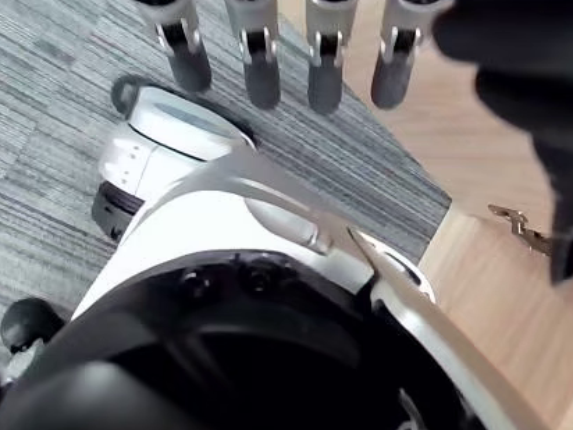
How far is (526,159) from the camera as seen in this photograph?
0.380 meters

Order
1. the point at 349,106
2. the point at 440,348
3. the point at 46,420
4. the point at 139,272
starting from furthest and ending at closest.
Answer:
the point at 349,106
the point at 139,272
the point at 440,348
the point at 46,420

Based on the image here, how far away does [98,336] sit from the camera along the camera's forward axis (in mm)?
94

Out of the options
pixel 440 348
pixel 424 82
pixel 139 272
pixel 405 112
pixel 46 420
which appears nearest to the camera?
pixel 46 420

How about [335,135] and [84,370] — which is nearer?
[84,370]

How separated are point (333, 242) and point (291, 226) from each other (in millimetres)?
14

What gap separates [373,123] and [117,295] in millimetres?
584

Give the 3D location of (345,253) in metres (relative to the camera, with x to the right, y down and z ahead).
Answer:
(0.017, 0.011, 0.120)

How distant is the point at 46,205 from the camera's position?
559mm

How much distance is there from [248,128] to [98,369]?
1.776 feet

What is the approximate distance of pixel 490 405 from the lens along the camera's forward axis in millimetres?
86

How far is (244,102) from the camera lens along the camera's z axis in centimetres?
59.1

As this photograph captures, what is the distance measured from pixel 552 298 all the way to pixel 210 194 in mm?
730

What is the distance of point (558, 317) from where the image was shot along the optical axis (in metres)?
0.695

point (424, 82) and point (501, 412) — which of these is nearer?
point (501, 412)

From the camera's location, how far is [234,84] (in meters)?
0.583

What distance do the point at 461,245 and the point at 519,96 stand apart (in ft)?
2.084

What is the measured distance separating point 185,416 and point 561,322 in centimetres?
79.6

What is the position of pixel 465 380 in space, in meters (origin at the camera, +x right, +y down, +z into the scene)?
(0.038, 0.035, 0.091)

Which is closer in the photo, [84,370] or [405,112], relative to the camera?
[84,370]

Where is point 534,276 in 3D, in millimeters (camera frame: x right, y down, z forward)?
(399, 97, 668)

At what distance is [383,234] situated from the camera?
0.676m

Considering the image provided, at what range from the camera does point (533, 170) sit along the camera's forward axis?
38.9cm
